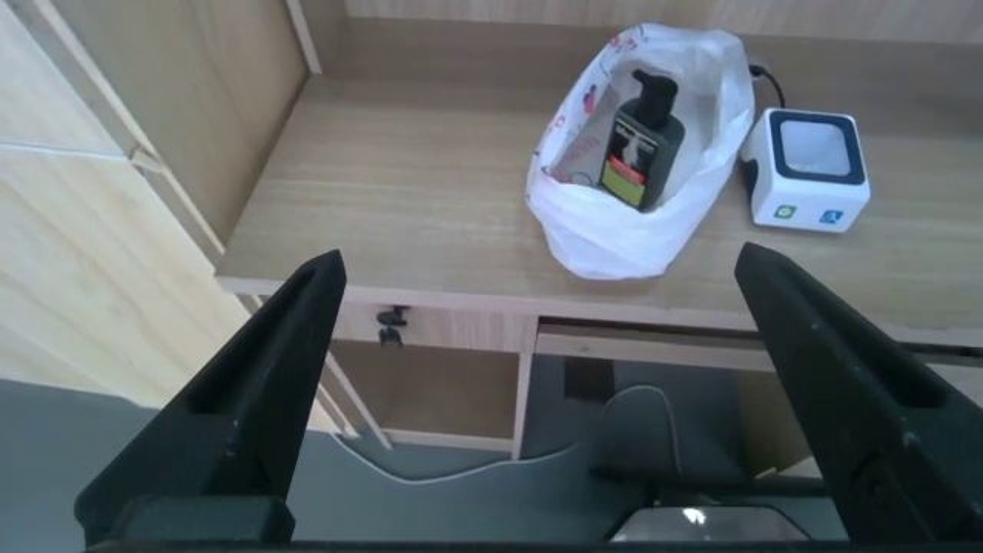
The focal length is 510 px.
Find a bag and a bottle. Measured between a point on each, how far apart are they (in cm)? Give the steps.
Bag: pixel (612, 243), depth ≈ 43.3 cm
Bottle: pixel (647, 129), depth ≈ 45.6 cm
Difference in the image plane ≈ 11.1 cm
Depth difference = 45.6 − 43.3 = 2.3 cm
Total distance = √(difference in the image plane² + depth difference²) = √(11.1² + 2.3²) = 11.3 cm
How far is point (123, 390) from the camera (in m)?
1.00
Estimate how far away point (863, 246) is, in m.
0.51
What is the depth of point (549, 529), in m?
1.00
